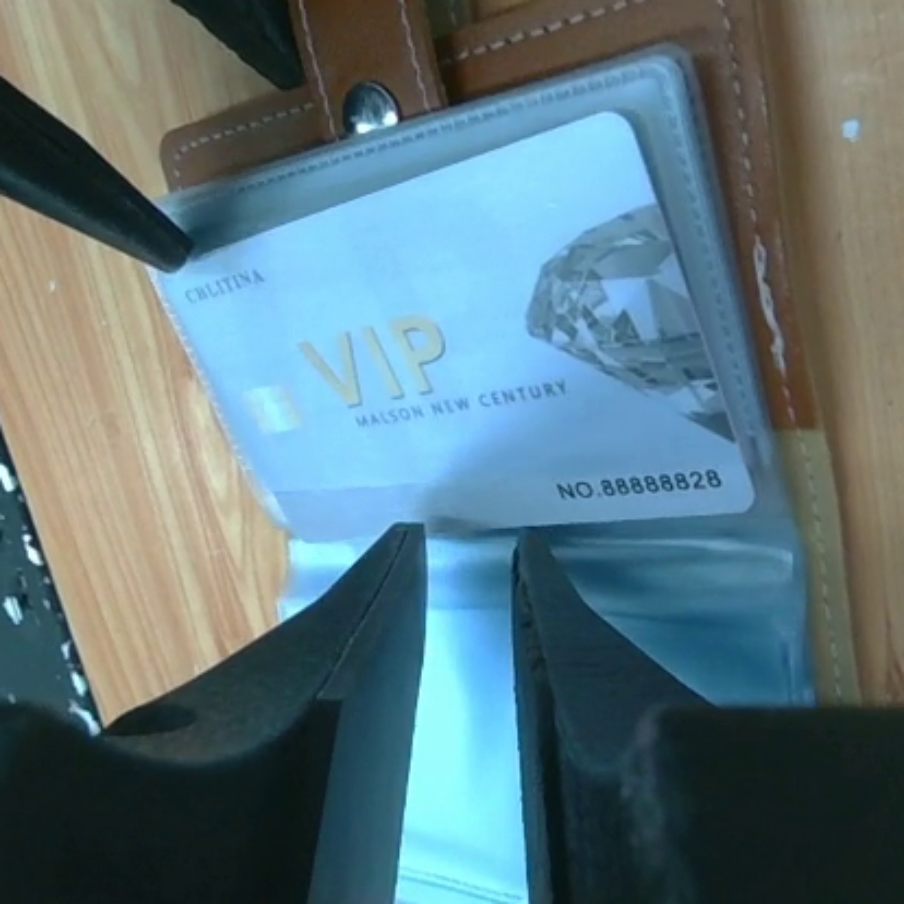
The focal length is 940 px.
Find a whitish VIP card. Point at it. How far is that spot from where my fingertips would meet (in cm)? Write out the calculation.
Where the fingertips would meet: at (463, 546), depth ≈ 14.9 cm
Whitish VIP card: at (448, 341), depth ≈ 13.1 cm
Ahead = object depth - fingertip depth = 13.1 - 14.9 = -1.8 cm
Right of the fingertips ≈ -0.1 cm
Down from the fingertips ≈ -3.1 cm
Total distance = √(ahead² + right² + down²) = √((-1.8)² + (-0.1)² + (-3.1)²) = 3.6 cm
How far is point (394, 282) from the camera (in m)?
0.13
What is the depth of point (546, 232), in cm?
11.7
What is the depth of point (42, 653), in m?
0.25
